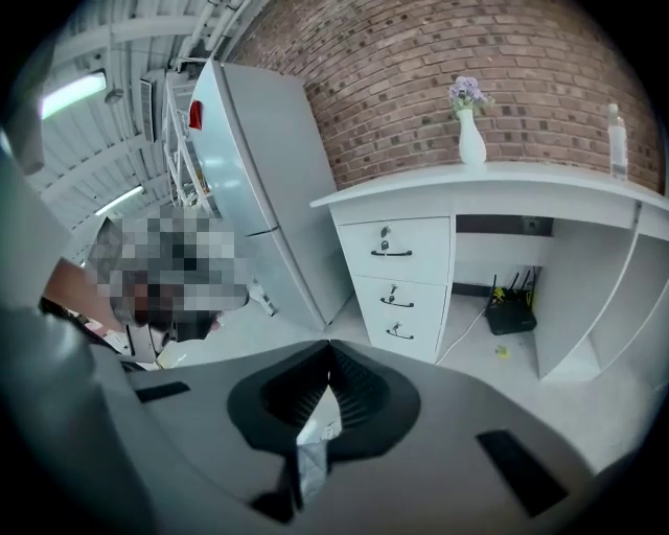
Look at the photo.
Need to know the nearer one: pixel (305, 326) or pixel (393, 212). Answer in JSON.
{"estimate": "pixel (393, 212)"}
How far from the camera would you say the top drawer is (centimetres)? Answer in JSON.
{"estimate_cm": 39.3}
